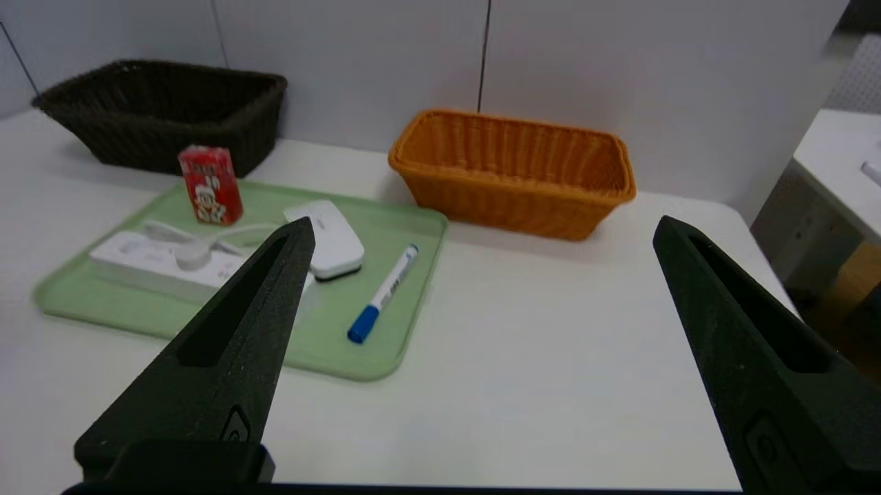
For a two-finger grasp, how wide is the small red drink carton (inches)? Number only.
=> 2.2
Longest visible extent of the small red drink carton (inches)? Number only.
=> 3.7
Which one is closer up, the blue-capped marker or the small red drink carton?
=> blue-capped marker
